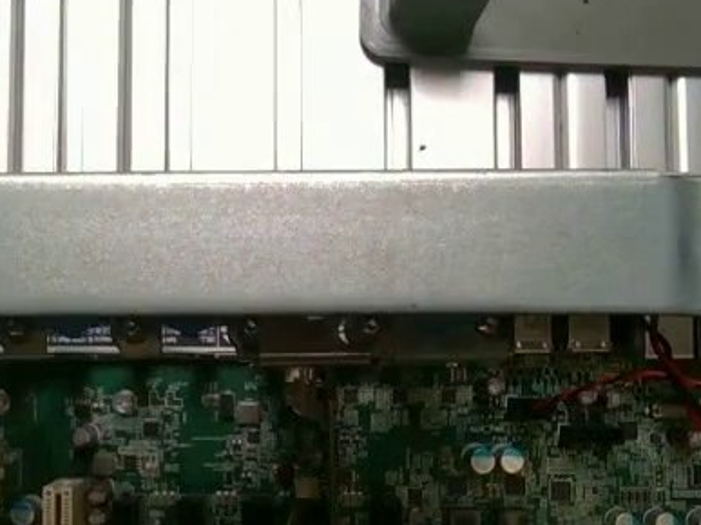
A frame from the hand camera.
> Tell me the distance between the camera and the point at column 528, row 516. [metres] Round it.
0.23
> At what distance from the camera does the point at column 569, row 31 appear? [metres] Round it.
0.27
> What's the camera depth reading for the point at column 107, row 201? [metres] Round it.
0.08
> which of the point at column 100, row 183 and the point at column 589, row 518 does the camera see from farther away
point at column 589, row 518
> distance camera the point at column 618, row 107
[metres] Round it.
0.28
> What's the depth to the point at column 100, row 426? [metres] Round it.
0.22
